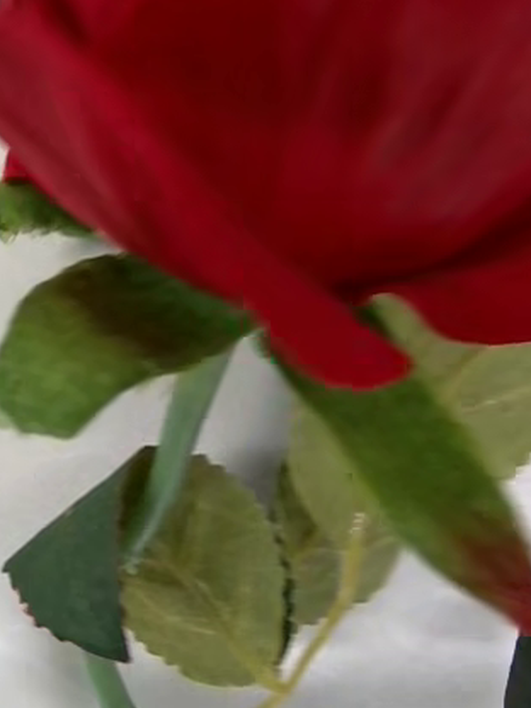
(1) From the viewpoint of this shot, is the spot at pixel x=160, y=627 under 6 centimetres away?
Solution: No
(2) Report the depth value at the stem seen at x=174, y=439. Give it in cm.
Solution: 8.1 centimetres
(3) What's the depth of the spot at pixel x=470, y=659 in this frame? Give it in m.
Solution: 0.116 metres
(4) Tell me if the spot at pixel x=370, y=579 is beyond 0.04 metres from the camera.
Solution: Yes
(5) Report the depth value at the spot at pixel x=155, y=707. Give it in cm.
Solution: 12.5 centimetres
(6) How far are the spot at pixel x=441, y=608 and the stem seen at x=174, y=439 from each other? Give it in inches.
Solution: 2.4 inches
